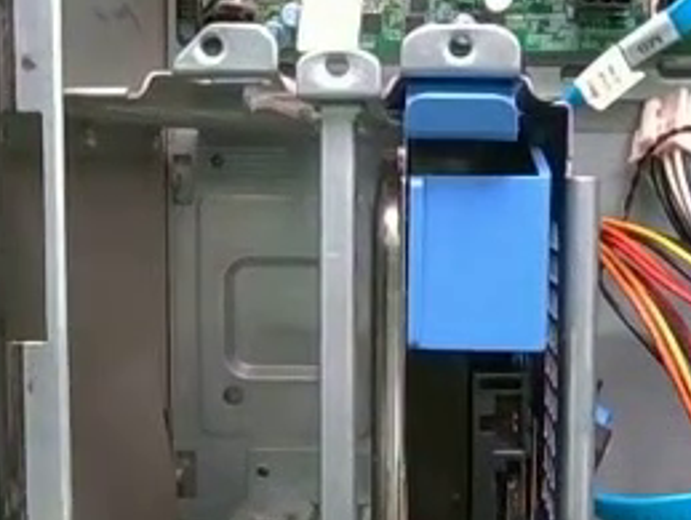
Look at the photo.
The camera's distance to the disk @ (476, 268) comes out to 15.6 centimeters.
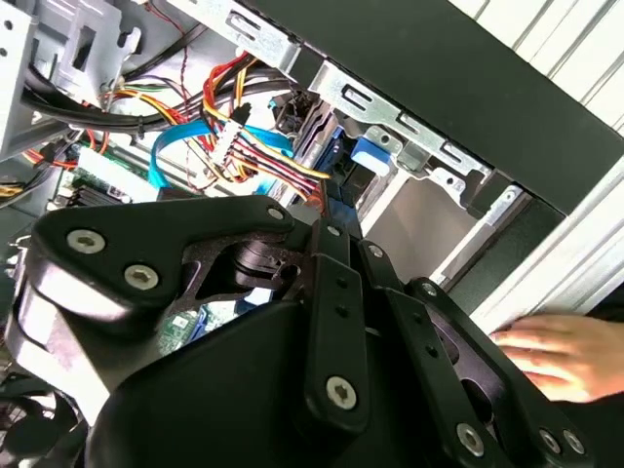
The camera's distance to the blue rail @ (370, 155) comes out to 16.0 centimeters.
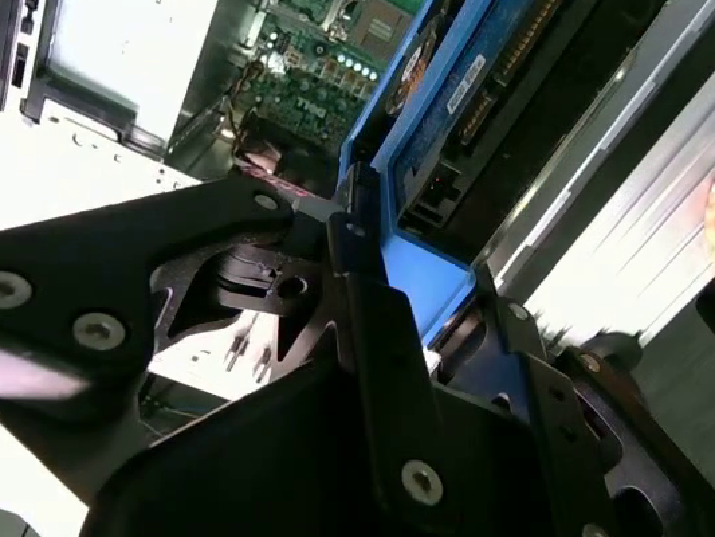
The camera's distance to the disk @ (514, 65) comes out to 11.6 centimeters.
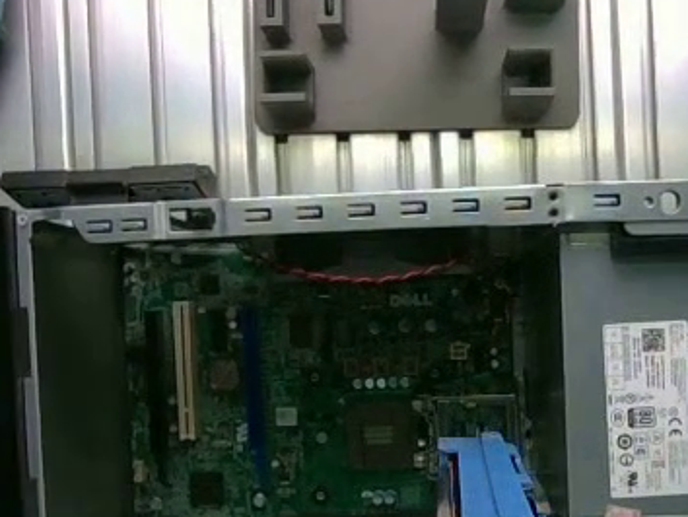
The camera's distance to the surface at (113, 150) comes out to 52.3 centimeters.
